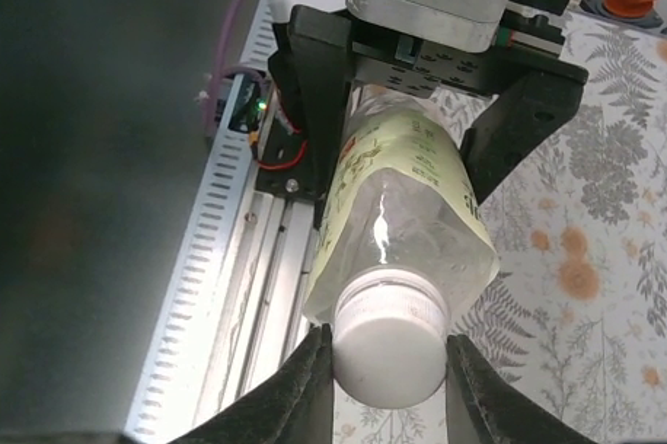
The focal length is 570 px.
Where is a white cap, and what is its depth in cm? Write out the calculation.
Position in the image: (392, 313)
Endpoints: (391, 270), (391, 408)
Apparent size = 408 − 270 = 138 px
True size ≈ 3.6 cm
Depth = focal length × true size ÷ apparent size = 570 × 3.6 ÷ 138 = 14.9 cm
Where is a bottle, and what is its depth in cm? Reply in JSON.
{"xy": [405, 259], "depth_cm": 16.4}
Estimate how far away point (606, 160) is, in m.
0.655
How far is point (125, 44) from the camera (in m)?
0.584
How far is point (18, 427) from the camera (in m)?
0.445
